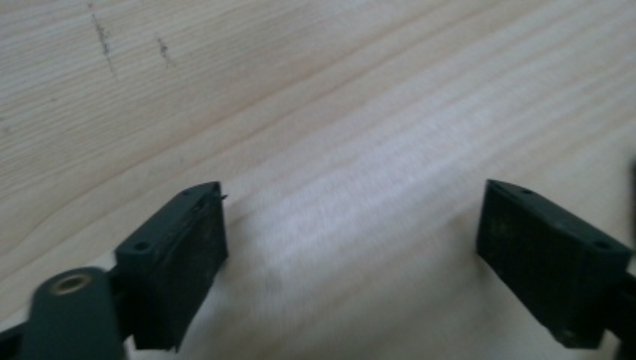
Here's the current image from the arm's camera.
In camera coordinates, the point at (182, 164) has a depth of 11.4 cm.
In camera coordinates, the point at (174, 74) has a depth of 12.6 cm.
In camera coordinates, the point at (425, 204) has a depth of 10.8 cm.
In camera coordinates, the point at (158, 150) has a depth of 11.6 cm.
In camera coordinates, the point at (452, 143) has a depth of 11.5 cm.
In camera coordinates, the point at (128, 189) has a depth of 11.1 cm.
